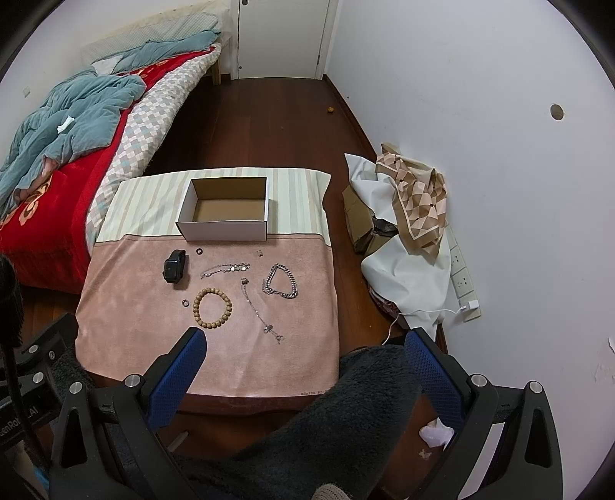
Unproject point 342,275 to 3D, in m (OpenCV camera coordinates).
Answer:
(0.155, 0.061, 0.979)

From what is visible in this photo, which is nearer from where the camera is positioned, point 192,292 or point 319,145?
point 192,292

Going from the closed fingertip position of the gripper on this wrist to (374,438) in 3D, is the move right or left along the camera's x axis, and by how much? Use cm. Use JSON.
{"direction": "right", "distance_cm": 10.2}

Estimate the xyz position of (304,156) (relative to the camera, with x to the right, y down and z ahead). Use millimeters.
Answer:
(-4, -615, 1296)

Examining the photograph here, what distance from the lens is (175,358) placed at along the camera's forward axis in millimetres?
80

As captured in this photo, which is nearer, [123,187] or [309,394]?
[309,394]

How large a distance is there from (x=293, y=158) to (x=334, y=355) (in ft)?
3.806

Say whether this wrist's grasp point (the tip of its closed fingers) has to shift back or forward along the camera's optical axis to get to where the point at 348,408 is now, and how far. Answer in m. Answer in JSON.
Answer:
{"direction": "forward", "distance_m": 0.168}

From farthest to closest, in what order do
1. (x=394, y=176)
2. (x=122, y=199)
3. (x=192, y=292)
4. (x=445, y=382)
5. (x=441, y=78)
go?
(x=394, y=176)
(x=441, y=78)
(x=122, y=199)
(x=192, y=292)
(x=445, y=382)

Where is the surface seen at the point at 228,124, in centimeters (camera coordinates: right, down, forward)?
(-53.4, -94.4, 138.3)

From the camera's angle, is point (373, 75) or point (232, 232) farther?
point (373, 75)

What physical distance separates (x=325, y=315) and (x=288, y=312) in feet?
0.226

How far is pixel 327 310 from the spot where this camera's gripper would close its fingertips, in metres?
0.322

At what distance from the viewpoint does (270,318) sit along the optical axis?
42.2 cm

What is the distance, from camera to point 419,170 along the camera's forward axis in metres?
0.856

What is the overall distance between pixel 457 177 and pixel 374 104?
819mm

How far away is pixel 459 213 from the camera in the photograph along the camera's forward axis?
2.333ft

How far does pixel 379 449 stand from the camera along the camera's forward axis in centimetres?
26.1

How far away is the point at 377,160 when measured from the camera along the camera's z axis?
3.183ft

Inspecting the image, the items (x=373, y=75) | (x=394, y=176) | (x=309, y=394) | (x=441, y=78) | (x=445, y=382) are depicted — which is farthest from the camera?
(x=373, y=75)

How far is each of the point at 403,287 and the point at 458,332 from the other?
305 mm

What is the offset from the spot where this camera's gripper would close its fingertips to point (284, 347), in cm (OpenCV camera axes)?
(-3.8, 11.6, 27.2)

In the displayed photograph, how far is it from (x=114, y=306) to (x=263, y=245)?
0.361 m

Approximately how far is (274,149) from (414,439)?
1.664 metres

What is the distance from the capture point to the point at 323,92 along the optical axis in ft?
5.842

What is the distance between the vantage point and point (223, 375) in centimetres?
36.2

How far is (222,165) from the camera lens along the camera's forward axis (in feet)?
3.901
